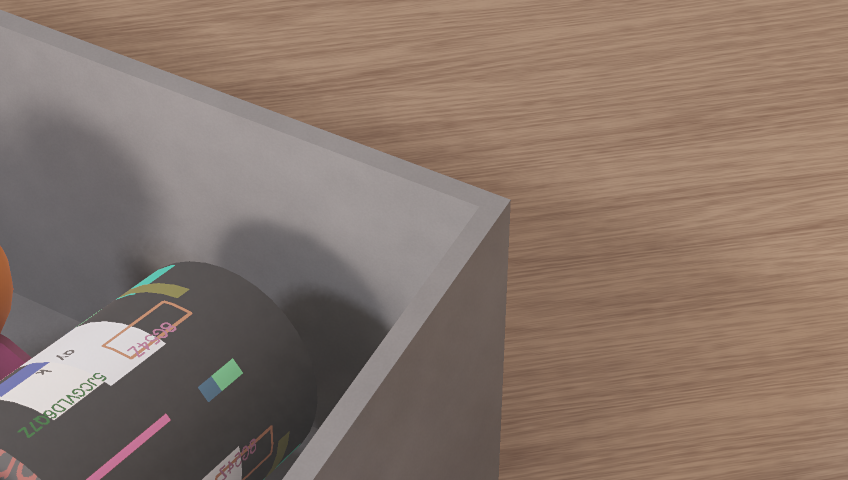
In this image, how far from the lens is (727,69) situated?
797 millimetres

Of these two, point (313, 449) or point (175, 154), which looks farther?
point (175, 154)

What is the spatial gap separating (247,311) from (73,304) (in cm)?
19.2

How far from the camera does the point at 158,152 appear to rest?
1.846 feet

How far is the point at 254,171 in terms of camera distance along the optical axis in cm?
54.1

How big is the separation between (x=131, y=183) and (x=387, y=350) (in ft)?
0.572

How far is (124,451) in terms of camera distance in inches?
17.63

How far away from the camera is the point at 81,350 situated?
474 millimetres

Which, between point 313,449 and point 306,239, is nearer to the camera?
point 313,449

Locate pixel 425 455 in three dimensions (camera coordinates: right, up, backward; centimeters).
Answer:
(0.1, -7.1, -51.0)

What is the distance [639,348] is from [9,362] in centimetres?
27.1

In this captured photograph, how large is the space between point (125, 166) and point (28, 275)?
0.122 meters

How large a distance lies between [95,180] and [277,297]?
8.5 centimetres

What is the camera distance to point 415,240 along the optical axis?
522 millimetres

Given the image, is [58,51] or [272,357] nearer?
[272,357]

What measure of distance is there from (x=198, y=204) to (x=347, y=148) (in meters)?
0.085

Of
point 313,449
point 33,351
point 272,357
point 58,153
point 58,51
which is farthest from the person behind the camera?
point 33,351

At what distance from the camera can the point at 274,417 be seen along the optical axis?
50.1 cm

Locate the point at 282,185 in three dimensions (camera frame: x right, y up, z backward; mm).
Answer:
(-50, 19, -539)

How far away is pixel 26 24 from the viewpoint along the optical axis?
0.559m

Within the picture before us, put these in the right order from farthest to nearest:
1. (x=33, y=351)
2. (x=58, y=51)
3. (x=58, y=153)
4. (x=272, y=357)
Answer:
(x=33, y=351)
(x=58, y=153)
(x=58, y=51)
(x=272, y=357)

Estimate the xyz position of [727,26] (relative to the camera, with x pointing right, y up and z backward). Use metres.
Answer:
(0.162, 0.114, -0.821)

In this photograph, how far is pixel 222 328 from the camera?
0.496 metres
